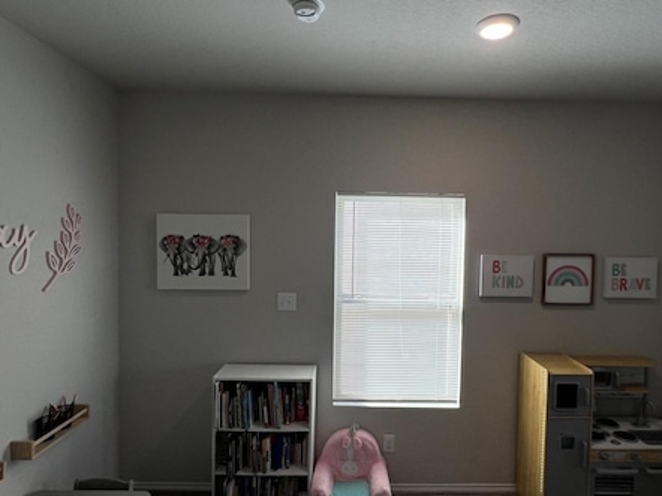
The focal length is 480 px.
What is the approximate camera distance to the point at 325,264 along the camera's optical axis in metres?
3.22

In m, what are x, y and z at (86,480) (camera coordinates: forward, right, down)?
(2.70, -1.33, 1.26)

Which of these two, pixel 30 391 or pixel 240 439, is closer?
pixel 30 391

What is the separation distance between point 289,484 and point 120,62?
2.69m

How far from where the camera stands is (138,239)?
3.27m

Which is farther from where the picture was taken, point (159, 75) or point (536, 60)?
point (159, 75)

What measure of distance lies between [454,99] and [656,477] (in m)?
2.62

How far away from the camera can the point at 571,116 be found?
3.11 metres

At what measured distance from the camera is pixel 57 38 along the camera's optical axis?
2387 mm

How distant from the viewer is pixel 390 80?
2.80 metres

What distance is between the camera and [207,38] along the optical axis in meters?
2.27

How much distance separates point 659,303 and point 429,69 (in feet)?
7.35

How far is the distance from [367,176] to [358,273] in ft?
2.18

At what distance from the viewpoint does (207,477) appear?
10.8 ft

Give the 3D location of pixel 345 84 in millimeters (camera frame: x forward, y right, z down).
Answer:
(2917, 93, -996)

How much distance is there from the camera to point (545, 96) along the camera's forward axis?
3003 millimetres

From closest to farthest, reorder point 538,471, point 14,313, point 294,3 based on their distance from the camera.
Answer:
point 294,3 < point 14,313 < point 538,471

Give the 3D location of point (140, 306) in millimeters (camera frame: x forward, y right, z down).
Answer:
(3283, -1266, 391)

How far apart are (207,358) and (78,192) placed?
4.28ft

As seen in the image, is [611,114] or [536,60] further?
[611,114]

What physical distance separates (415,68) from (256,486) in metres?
2.65

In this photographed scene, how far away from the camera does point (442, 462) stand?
3.23 meters

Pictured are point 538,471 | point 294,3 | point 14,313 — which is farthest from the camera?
point 538,471
